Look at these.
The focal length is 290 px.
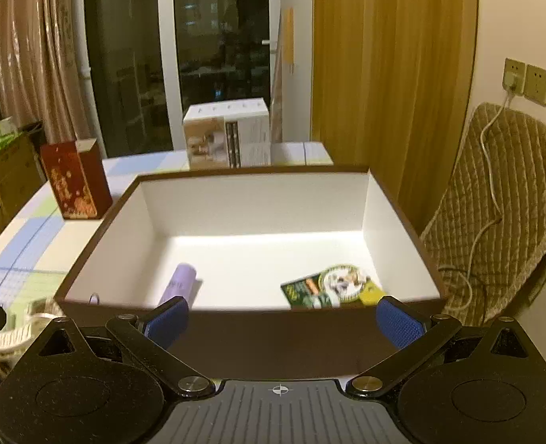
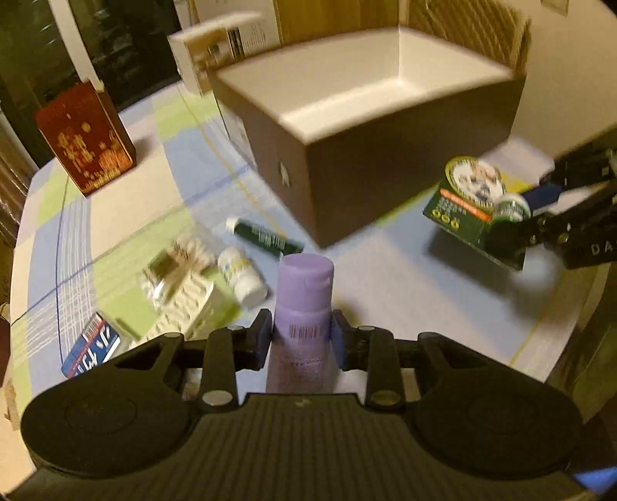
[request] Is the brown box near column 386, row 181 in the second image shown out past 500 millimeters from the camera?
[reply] no
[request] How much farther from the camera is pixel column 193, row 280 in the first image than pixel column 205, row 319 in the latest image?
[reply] 170 millimeters
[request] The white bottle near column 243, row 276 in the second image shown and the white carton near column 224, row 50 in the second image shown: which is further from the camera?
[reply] the white carton
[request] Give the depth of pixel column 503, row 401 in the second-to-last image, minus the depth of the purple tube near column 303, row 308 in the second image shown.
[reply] -90 millimeters
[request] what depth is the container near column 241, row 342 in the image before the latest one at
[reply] 224 millimeters
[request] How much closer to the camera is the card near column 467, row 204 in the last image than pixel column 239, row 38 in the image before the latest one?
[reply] 1284 millimeters
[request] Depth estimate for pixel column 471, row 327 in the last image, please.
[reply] 198 millimeters
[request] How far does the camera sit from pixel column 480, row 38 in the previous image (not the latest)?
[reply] 589 millimeters
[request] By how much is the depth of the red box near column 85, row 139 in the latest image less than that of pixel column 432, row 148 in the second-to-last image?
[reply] 515 millimeters
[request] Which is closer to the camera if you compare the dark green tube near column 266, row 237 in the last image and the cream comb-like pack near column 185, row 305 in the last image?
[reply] the cream comb-like pack
